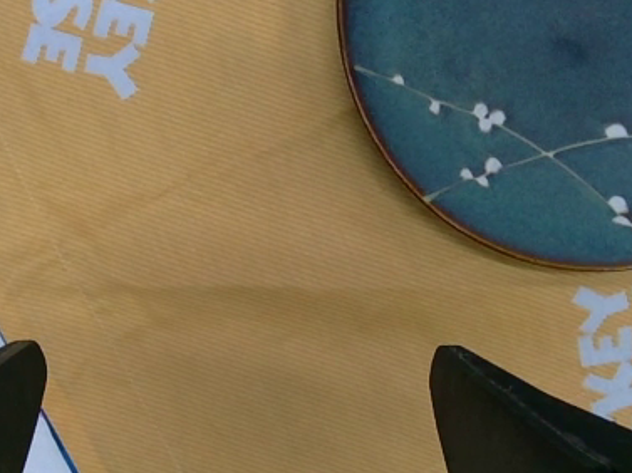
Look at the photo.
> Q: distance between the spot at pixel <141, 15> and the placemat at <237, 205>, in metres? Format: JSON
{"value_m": 0.091}
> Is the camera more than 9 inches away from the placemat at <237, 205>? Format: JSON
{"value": true}
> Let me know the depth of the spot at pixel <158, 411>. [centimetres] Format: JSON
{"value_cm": 28.8}
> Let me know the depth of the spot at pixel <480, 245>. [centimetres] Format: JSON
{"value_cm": 29.5}
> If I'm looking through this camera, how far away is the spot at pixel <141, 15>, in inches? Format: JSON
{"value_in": 11.2}
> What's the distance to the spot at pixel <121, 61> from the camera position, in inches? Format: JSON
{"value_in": 11.2}
